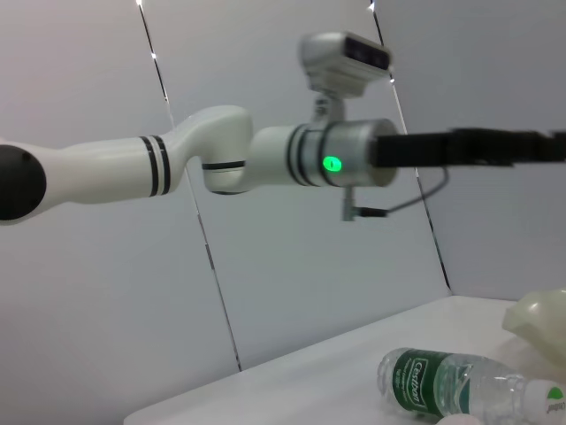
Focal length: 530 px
[request] What's the distance from my viewpoint to the surface at 548,292? A rough figure will do. Spell it out.
[reply] sixty-five centimetres
[request] Estimate how far the surface at 223,248 lies from the surface at 548,292 in the physical scene. A rough figure will do. Spell it out.
[reply] fifty centimetres
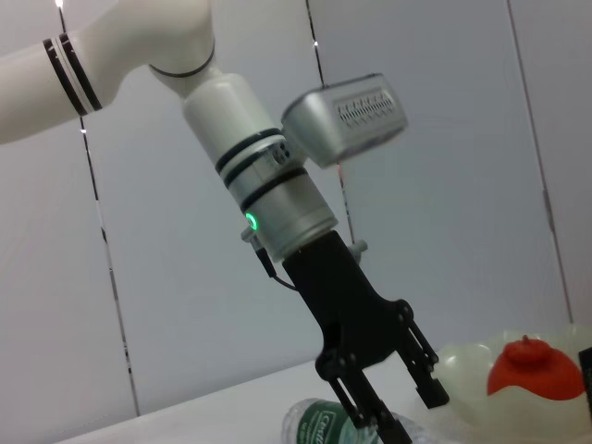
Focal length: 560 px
[request] What's the distance from my viewpoint to the surface at 105,304? A rough figure will do. Spell it out.
[reply] eighty-four centimetres
[request] Estimate how far the surface at 464,392 lies from the surface at 510,277 in the physical scene. A rough figure will do. Spell it out.
[reply] eighteen centimetres
